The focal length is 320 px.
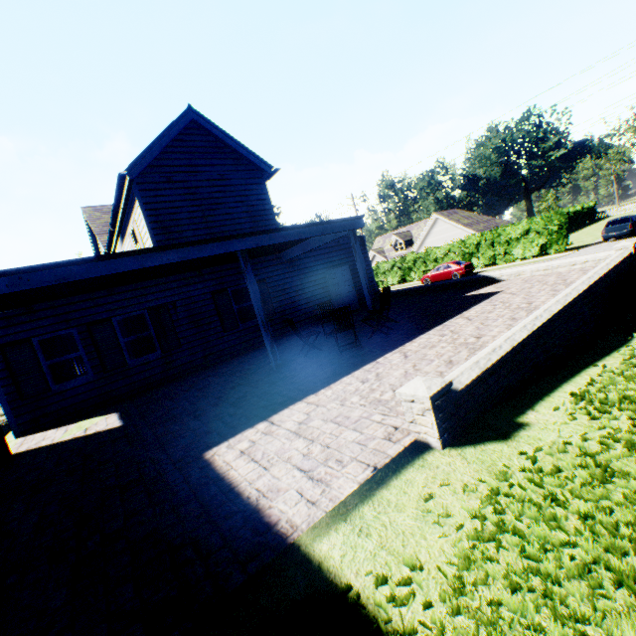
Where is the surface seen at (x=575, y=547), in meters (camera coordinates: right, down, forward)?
(1.65, 1.47, 2.04)

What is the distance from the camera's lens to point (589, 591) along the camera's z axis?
5.72 ft

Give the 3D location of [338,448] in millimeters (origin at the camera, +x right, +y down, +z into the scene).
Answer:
(234, 1504, 3660)

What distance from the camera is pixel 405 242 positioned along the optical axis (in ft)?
162

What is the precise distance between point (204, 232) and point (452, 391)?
1115cm

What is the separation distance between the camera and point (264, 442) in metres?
4.33

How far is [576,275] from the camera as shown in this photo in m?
9.12

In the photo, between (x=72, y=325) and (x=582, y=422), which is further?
(x=72, y=325)

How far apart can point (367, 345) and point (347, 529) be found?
5.62 metres

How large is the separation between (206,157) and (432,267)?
29686 mm

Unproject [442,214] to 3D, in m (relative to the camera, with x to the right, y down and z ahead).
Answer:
(17.01, -14.16, 43.38)

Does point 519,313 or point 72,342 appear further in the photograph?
point 72,342

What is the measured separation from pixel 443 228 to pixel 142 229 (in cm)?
4024

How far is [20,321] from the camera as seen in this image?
9.00 meters

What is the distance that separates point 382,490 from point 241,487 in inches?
59.6

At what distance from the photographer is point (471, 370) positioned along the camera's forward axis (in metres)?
3.99

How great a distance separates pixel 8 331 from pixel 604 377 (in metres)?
13.2

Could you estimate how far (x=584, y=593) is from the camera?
1.72 meters

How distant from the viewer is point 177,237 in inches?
456

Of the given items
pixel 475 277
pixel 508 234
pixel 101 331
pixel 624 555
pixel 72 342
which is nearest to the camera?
pixel 624 555

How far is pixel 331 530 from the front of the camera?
2648mm

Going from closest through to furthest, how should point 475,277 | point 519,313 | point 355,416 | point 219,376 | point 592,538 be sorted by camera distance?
point 592,538, point 355,416, point 519,313, point 219,376, point 475,277

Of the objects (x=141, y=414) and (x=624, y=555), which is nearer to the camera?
(x=624, y=555)
